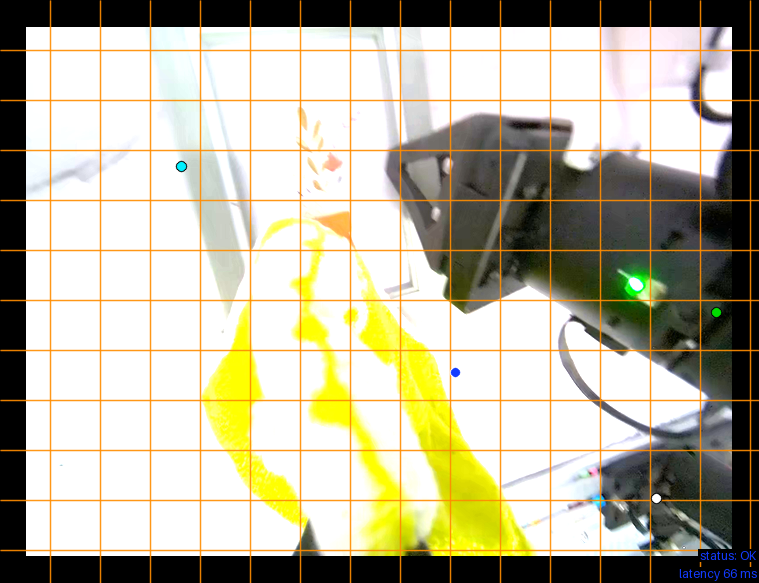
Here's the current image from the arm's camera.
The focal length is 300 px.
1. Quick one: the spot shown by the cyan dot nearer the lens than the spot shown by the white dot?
Yes.
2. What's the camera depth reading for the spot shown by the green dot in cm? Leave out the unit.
8.7
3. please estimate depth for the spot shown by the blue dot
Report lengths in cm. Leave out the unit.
24.1
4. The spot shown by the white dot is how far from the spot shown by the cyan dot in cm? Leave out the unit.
51.9
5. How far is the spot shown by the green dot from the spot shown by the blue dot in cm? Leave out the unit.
16.7
